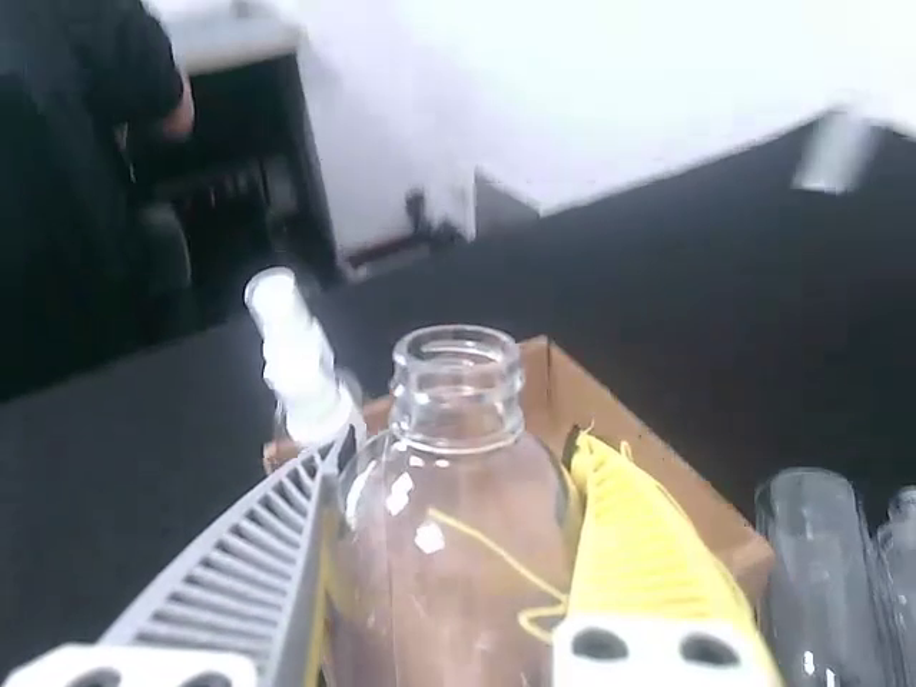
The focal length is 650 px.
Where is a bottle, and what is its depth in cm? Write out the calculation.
Pixel: (452, 554)
Opposite edges: (340, 504), (568, 511)
Apparent size = √((568 − 340)² + (511 − 504)²) = 228 px
Actual size ≈ 3.8 cm
Distance from the camera = focal length × actual size / apparent size = 650 × 3.8 / 228 = 10.8 cm
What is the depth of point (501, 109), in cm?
122.2
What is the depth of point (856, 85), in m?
0.686
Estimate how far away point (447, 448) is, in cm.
10.6
